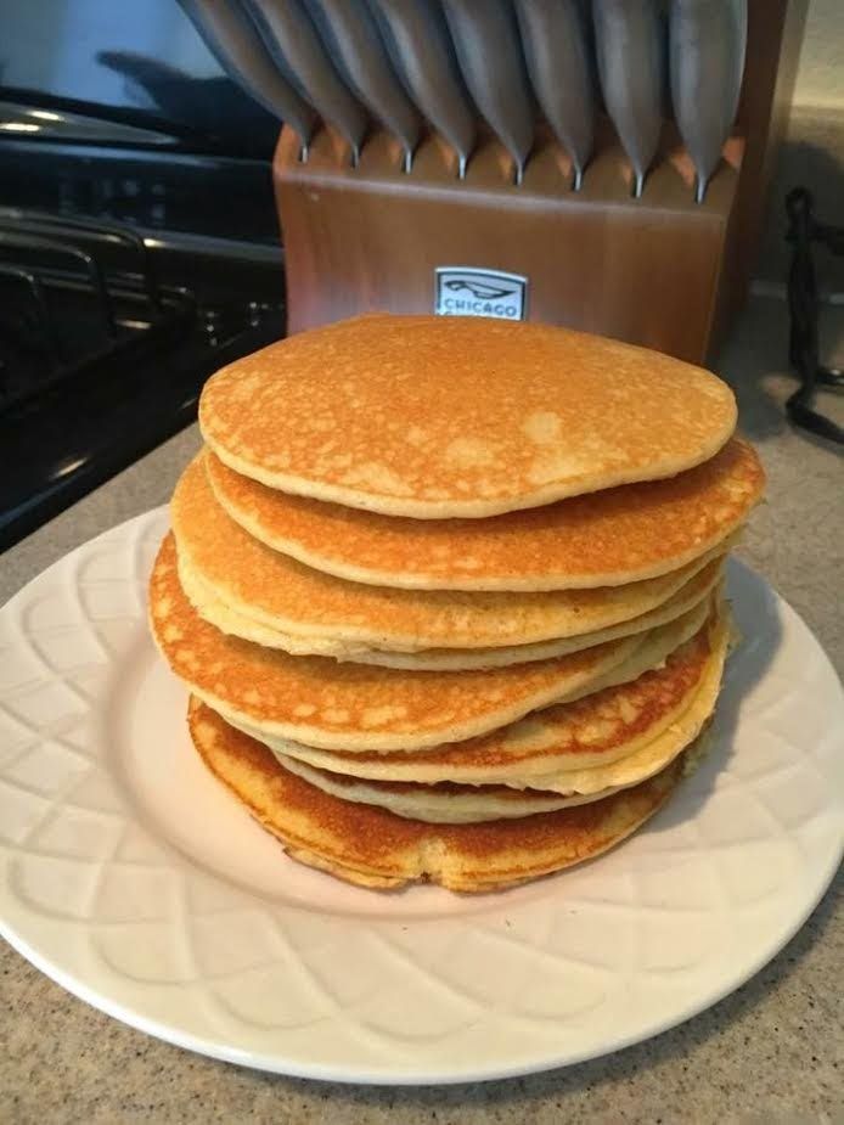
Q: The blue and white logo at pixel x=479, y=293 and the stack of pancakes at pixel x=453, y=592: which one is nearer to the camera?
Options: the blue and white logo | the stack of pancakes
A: the stack of pancakes
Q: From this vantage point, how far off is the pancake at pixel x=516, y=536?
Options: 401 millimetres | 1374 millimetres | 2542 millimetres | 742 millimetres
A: 401 millimetres
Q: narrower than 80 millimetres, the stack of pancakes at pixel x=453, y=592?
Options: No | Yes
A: No
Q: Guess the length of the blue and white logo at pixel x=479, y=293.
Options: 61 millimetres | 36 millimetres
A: 36 millimetres
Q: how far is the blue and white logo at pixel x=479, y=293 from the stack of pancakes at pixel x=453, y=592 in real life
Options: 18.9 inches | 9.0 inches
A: 9.0 inches
